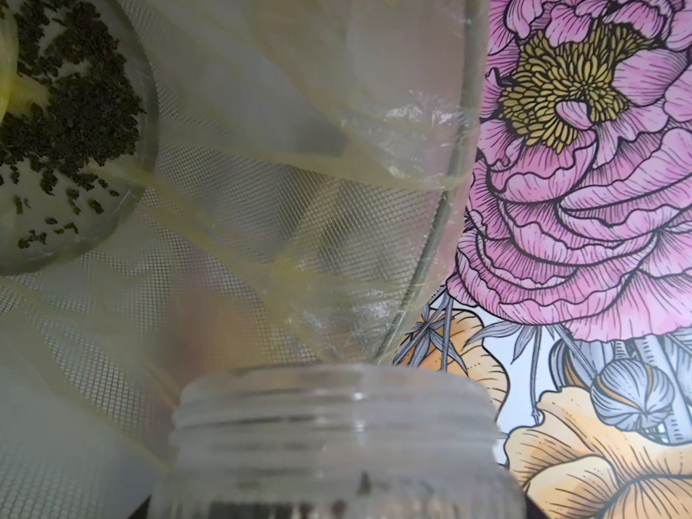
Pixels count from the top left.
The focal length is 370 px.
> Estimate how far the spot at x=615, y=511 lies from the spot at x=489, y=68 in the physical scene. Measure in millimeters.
351
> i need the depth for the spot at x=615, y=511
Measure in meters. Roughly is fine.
0.28
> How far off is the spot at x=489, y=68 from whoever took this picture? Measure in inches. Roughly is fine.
13
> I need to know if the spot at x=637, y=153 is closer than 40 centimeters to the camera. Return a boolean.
True
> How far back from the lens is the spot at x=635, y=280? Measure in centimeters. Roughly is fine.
28
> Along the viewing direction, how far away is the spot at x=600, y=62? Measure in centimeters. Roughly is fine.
30
